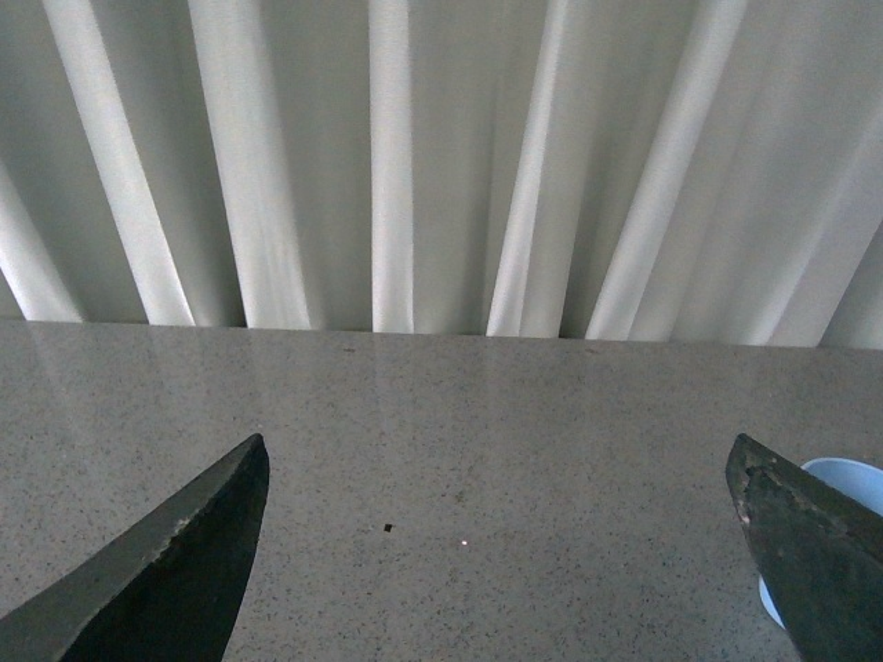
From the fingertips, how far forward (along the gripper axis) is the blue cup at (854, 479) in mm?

172 mm.

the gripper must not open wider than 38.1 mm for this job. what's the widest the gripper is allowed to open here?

it can open to 38.1 mm at most.

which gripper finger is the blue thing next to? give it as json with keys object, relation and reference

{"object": "blue thing", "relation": "next to", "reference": "right gripper finger"}

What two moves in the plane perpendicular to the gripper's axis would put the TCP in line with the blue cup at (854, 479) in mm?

Right: 248 mm, down: 175 mm.

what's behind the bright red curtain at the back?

the curtain at the back is pale grey or white, not red, and you can't see what's behind it.

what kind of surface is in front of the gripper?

a speckled grey tabletop

